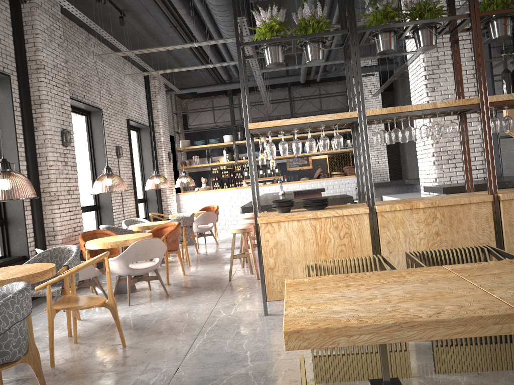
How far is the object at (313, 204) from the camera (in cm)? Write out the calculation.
Opposite edges: (301, 204), (328, 204)
True size ≈ 29.6 cm
Size in pixels = 328 - 301 = 27 px
Focal length ≈ 450 px
Distance from the camera = focal length × true size / size in pixels = 450 × 29.6 / 27 = 493.3 cm
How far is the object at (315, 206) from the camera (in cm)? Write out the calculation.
Opposite edges: (301, 205), (328, 206)
True size ≈ 29.0 cm
Size in pixels = √((328 - 301)² + (206 - 205)²) = 27 px
Distance from the camera = focal length × true size / size in pixels = 450 × 29.0 / 27 = 483.3 cm
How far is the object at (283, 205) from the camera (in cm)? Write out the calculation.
Opposite edges: (272, 206), (294, 204)
True size ≈ 24.2 cm
Size in pixels = √((294 - 272)² + (206 - 204)²) = 22 px
Distance from the camera = focal length × true size / size in pixels = 450 × 24.2 / 22 = 495.0 cm
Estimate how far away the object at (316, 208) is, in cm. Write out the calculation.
Opposite edges: (302, 208), (325, 207)
True size ≈ 25.4 cm
Size in pixels = √((325 - 302)² + (208 - 207)²) = 23 px
Distance from the camera = focal length × true size / size in pixels = 450 × 25.4 / 23 = 497.0 cm
